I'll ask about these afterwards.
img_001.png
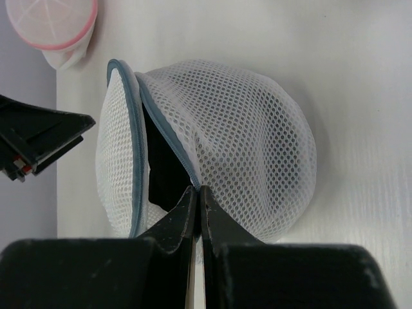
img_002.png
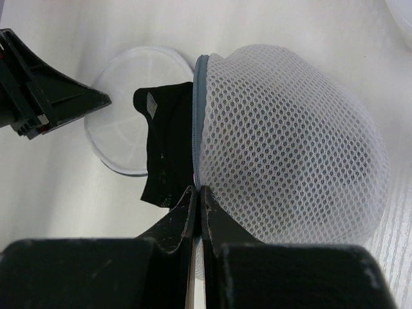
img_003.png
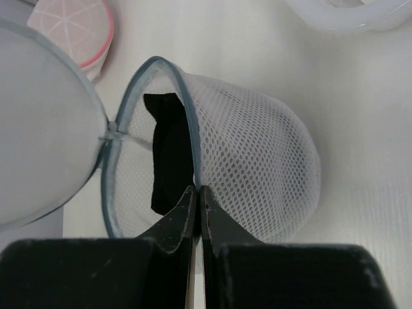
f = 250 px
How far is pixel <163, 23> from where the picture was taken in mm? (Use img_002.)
Looks like 322 mm.

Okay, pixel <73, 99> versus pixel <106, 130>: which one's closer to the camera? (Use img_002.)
Pixel <73, 99> is in front.

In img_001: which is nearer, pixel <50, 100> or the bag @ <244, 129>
The bag @ <244, 129>, I think.

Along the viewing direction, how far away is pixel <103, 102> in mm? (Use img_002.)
Close to 317 mm.

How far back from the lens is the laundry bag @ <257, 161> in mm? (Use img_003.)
Its depth is about 166 mm.

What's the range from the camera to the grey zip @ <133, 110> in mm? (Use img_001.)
Roughly 151 mm from the viewpoint.

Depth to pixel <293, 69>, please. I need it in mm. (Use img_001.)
Close to 231 mm.

